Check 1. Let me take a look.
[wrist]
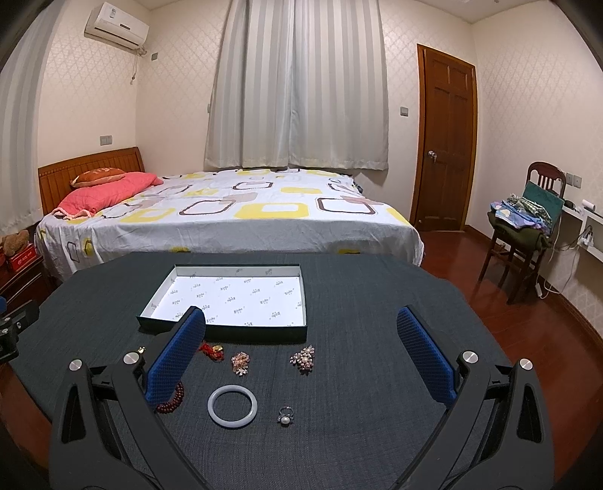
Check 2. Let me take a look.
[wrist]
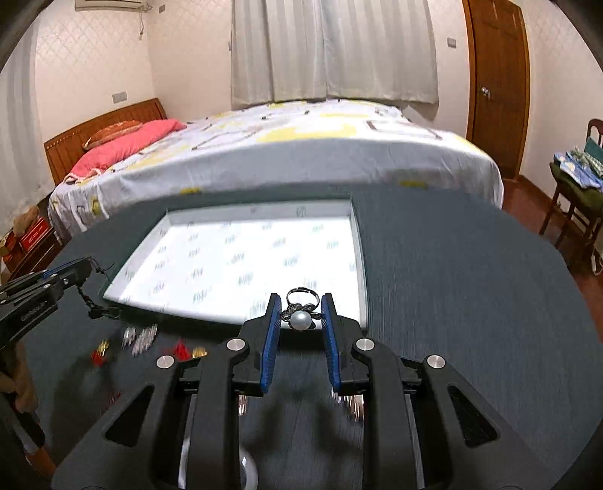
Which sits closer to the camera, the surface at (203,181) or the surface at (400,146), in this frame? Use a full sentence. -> Of the surface at (203,181) and the surface at (400,146), the shallower in depth is the surface at (400,146).
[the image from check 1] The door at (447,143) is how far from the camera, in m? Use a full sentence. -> The distance from the camera to the door at (447,143) is 1.89 m.
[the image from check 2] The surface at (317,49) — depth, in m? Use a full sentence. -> The camera sees the surface at (317,49) at a depth of 1.27 m.
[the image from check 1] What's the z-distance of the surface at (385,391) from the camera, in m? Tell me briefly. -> The surface at (385,391) is at a depth of 0.27 m.
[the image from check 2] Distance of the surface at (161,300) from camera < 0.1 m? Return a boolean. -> False
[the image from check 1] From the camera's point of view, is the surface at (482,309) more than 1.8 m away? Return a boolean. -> False
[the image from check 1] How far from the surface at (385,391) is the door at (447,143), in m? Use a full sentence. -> A string stretched from the door at (447,143) to the surface at (385,391) would measure 2.46 m.
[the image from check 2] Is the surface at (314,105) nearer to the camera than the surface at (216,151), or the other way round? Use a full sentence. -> Depth-wise, of the surface at (216,151) and the surface at (314,105), the nearer is the surface at (216,151).
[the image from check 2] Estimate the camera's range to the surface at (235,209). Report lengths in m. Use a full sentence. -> In camera coordinates, the surface at (235,209) has a depth of 0.36 m.
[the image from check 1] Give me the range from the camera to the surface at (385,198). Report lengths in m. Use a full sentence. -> The surface at (385,198) appears at a camera distance of 2.16 m.
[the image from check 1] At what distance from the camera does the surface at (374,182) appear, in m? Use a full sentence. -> The range from the camera to the surface at (374,182) is 2.09 m.
